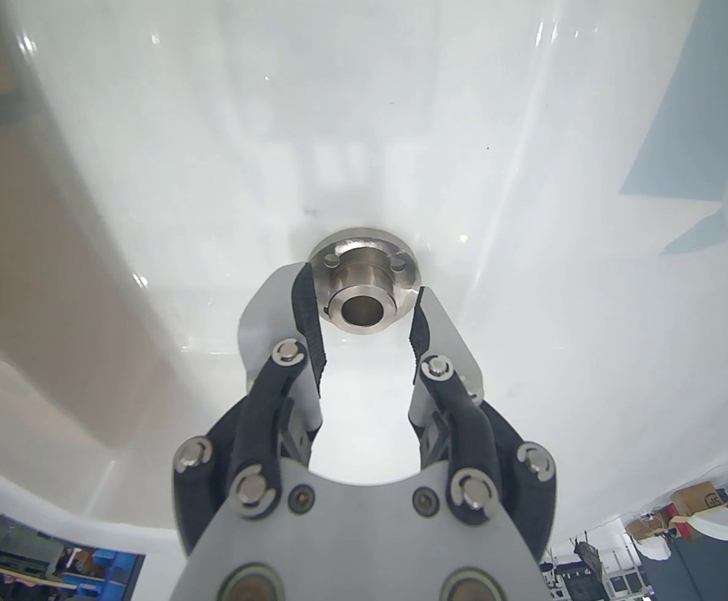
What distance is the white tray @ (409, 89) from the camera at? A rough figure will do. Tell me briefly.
Maybe 10 cm.

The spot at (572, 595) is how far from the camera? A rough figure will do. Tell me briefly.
Close to 261 cm.

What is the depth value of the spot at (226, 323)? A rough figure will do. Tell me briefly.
Roughly 16 cm from the viewpoint.

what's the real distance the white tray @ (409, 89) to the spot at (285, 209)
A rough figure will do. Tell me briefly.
6 cm

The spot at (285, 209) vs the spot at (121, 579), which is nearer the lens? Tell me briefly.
The spot at (285, 209) is closest.

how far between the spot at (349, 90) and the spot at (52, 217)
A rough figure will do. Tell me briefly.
Straight line: 12 cm.

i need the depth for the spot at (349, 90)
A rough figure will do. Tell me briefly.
The camera is 10 cm from the spot at (349, 90).

